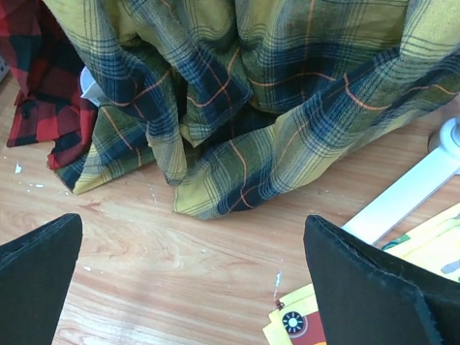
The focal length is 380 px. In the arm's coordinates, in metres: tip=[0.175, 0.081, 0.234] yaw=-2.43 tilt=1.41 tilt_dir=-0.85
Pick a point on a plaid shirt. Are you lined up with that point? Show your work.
Plaid shirt: at (247, 64)
Spot straight below the gripper: (225, 325)
Error right in the picture ≈ 0.031 m
Error up in the picture ≈ 0.166 m
Picture right, in the arm's axes = (cos(yaw), sin(yaw)) = (cos(-2.43), sin(-2.43)) = (-0.757, -0.653)
Picture up, in the arm's axes = (-sin(yaw), cos(yaw)) = (0.653, -0.757)
Move = error right × picture right + error up × picture up = 0.031 × (-0.757, -0.653) + 0.166 × (0.653, -0.757) = (0.085, -0.146) m
Goal = tip + move = (0.175, 0.081) + (0.085, -0.146) = (0.260, -0.065) m
Length of the move = √(0.085² + (-0.146)²) = 0.169 m
Lined up (within 0.02 m)? 0.169 ≥ 0.02, so no
